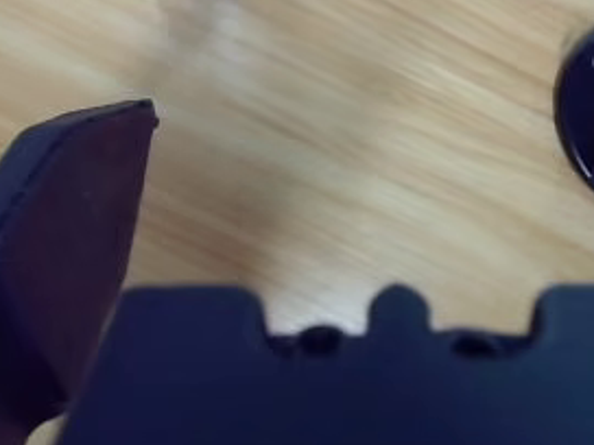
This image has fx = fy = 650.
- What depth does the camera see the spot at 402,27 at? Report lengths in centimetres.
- 31.8cm
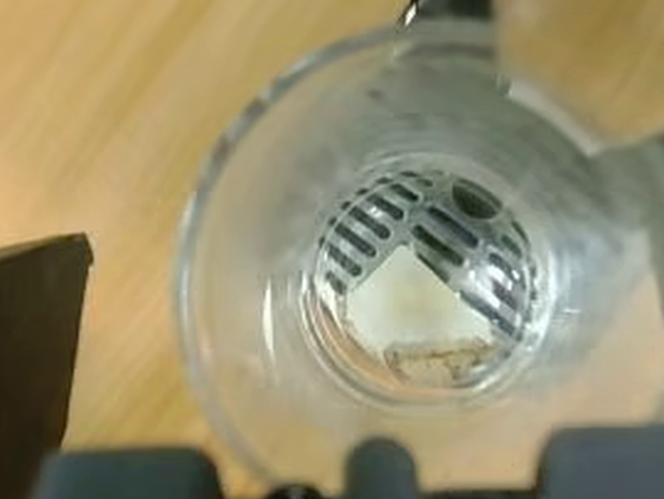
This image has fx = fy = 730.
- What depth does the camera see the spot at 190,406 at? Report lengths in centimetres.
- 20.7cm
